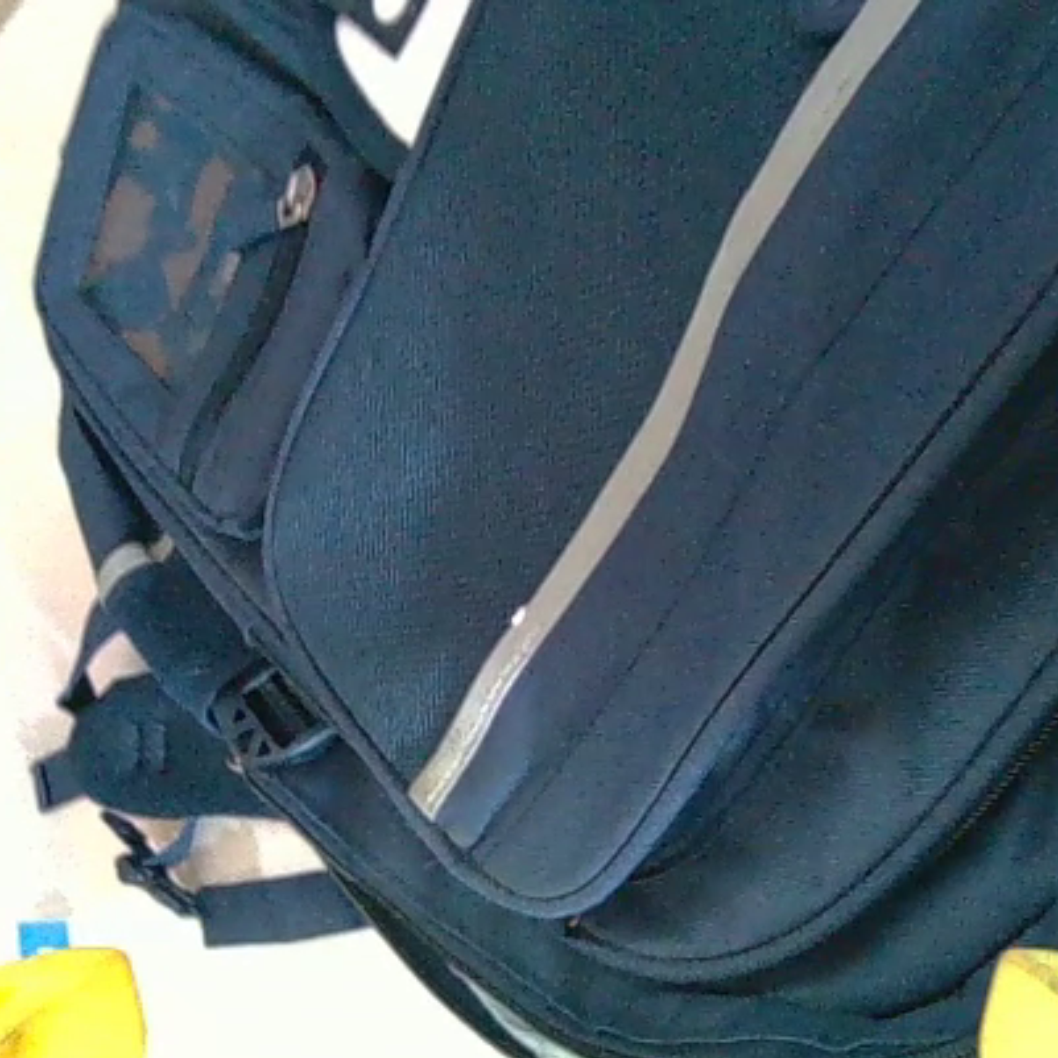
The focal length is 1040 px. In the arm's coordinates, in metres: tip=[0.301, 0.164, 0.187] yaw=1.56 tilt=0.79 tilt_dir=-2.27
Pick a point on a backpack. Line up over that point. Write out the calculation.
Backpack: at (761, 513)
Going straight down, the gripper lands at: (949, 829)
Gap right in the picture ≈ -0.025 m
Gap up in the picture ≈ 0.056 m
Picture right, in the arm's axes = (cos(yaw), sin(yaw)) = (cos(1.56), sin(1.56)) = (0.011, 1.000)
Picture up, in the arm's axes = (-sin(yaw), cos(yaw)) = (-1.000, 0.011)
Move = gap right × picture right + gap up × picture up = -0.025 × (0.011, 1.000) + 0.056 × (-1.000, 0.011) = (-0.056, -0.024) m
Goal = tip + move = (0.301, 0.164) + (-0.056, -0.024) = (0.245, 0.140) m
Distance to move = √((-0.056)² + (-0.024)²) = 0.061 m
Already lined up (within 0.02 m)? 0.061 ≥ 0.02, so no
